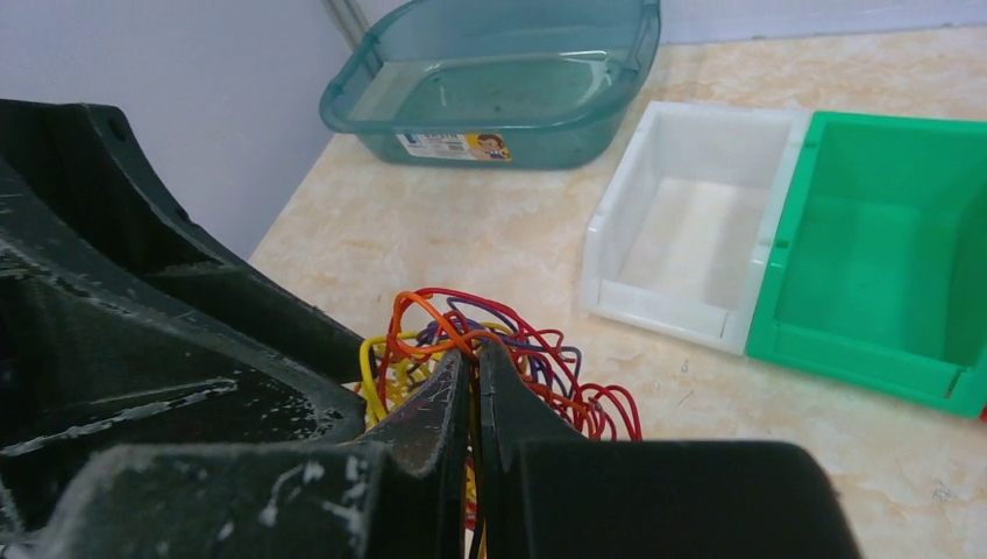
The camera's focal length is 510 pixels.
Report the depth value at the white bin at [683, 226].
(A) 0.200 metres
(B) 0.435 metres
(B) 0.435 metres
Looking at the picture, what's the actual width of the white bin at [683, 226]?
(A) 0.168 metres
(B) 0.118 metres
(B) 0.118 metres
